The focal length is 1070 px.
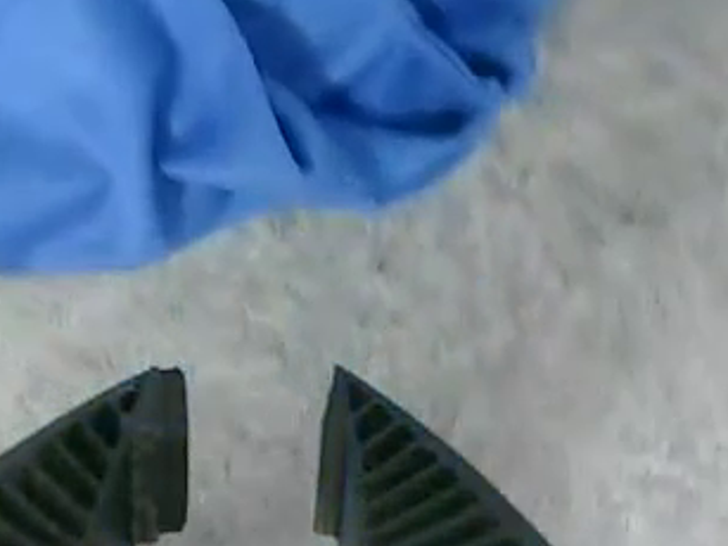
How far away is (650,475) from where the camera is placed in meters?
0.272

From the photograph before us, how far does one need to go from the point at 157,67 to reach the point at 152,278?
5.5 cm

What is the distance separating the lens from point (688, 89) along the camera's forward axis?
241mm

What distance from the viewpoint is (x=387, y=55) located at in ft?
0.687

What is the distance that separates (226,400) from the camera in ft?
0.831

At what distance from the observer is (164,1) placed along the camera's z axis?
20.2cm

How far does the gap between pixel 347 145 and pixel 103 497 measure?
0.394ft

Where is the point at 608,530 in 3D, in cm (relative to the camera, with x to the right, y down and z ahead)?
(6.0, 6.3, 27.5)

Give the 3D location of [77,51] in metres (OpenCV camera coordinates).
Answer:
(-0.057, -0.044, 0.207)

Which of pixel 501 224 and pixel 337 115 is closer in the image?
pixel 337 115

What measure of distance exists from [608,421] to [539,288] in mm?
39

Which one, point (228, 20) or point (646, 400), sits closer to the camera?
point (228, 20)

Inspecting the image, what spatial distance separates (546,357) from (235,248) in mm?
78

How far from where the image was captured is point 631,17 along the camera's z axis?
23.4cm

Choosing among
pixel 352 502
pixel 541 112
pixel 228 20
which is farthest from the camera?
pixel 541 112

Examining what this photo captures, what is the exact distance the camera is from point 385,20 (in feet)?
0.673

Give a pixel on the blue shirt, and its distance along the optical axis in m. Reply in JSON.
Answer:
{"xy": [69, 13], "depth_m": 0.205}

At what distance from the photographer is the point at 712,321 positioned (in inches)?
10.23
